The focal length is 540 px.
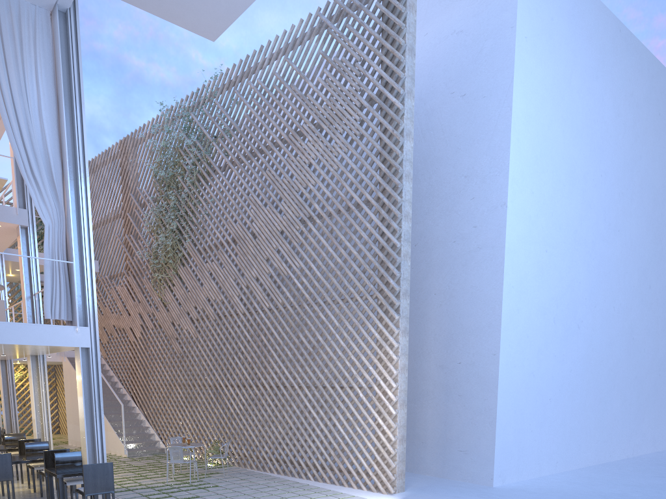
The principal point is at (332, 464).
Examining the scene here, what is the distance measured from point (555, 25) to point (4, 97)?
4.61 meters

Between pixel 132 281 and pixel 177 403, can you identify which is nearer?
pixel 177 403

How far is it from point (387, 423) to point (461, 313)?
1388 mm

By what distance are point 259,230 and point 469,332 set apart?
2324 mm

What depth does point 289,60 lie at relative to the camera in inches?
191

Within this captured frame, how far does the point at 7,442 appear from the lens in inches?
216

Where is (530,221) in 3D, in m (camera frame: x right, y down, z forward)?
(1.79, -2.21, 4.85)

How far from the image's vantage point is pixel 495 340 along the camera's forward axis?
4.81 metres

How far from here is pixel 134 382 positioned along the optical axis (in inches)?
297

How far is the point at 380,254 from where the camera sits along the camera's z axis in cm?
439

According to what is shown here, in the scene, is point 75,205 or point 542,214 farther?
point 542,214

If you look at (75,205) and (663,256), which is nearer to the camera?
(75,205)

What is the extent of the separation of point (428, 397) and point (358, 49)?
301 centimetres

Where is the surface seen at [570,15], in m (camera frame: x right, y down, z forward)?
(2.17, -4.09, 4.88)

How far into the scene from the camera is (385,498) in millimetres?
4493

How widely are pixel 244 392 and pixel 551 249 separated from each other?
3389mm

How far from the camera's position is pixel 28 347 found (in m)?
4.50

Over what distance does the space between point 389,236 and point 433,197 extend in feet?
4.14

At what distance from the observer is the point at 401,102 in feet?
13.8

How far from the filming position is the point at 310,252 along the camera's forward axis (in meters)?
4.92

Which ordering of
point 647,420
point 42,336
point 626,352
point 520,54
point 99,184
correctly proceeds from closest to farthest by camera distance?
point 42,336 < point 520,54 < point 626,352 < point 647,420 < point 99,184

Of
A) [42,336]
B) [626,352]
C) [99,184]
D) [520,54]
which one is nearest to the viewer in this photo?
[42,336]

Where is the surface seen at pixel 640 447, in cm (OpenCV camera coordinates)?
(410, -22, 714)
